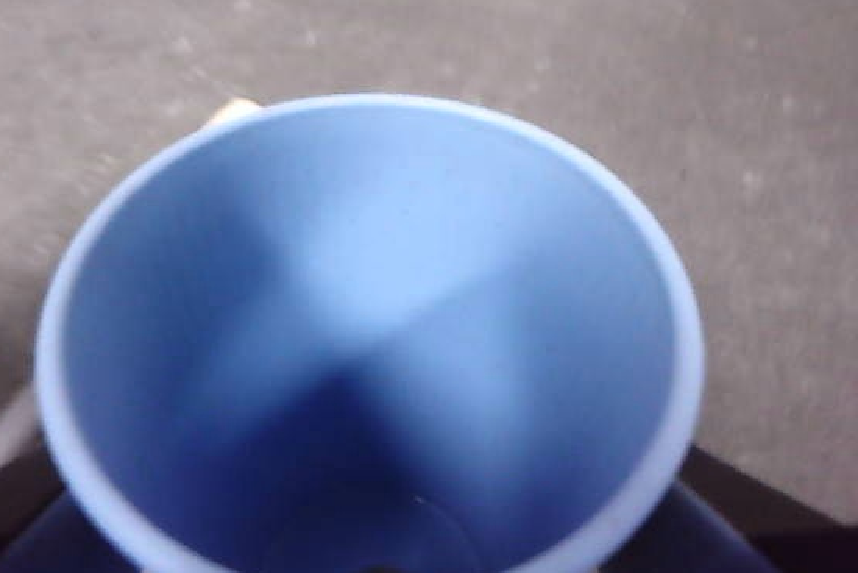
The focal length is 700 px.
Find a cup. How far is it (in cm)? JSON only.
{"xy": [375, 336], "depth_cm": 13.6}
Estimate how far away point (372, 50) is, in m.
0.53
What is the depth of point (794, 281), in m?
0.38
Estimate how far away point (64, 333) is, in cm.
8.0
